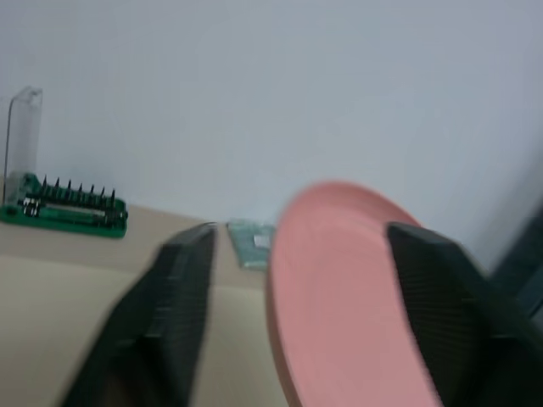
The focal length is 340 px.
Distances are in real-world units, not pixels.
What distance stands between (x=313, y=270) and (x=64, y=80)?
48.7cm

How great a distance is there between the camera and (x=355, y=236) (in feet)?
0.806

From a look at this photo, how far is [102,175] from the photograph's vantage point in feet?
1.848

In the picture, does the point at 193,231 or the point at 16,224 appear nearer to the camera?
the point at 193,231

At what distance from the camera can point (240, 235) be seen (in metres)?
0.637

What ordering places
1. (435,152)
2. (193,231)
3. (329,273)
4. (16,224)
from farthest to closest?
(435,152) > (16,224) > (329,273) > (193,231)

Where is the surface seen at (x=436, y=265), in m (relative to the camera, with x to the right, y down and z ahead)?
(0.037, 0.014, 0.076)

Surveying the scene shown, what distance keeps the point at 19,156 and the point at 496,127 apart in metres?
0.983

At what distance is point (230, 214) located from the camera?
2.229ft

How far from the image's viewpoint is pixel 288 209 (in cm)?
20.9

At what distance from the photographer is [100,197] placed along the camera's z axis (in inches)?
21.05

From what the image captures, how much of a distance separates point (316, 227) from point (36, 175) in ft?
1.638

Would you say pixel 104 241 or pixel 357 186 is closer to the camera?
pixel 357 186

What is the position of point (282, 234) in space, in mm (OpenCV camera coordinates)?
(6, 16, 193)

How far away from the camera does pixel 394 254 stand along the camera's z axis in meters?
0.100

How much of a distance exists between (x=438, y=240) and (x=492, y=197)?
3.314ft

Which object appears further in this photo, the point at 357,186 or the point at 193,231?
the point at 357,186

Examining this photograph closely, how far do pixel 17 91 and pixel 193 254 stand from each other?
0.551 meters

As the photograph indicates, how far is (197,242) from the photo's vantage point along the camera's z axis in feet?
0.270

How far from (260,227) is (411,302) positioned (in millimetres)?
594

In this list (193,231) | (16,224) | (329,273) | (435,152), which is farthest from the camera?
(435,152)

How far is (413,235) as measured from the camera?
89 mm

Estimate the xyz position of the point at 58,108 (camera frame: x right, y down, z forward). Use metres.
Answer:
(-0.319, -0.146, 0.499)
